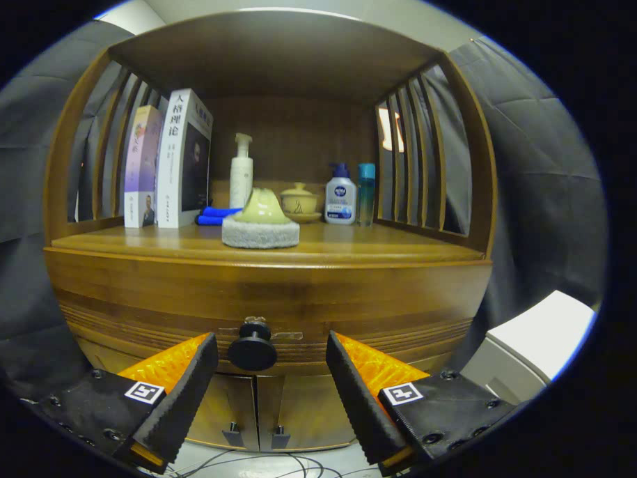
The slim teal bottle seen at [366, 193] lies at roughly 0.439 m from the camera.
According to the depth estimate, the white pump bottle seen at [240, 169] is 0.388 m from the camera.
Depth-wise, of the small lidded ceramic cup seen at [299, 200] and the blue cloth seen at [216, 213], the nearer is the blue cloth.
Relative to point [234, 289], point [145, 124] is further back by 0.069 m.
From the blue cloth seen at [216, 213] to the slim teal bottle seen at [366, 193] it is 0.283 m.
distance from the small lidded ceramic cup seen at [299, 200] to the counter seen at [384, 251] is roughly 0.229 m
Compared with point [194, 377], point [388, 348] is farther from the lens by 0.123 m.
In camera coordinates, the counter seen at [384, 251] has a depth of 0.221 m.
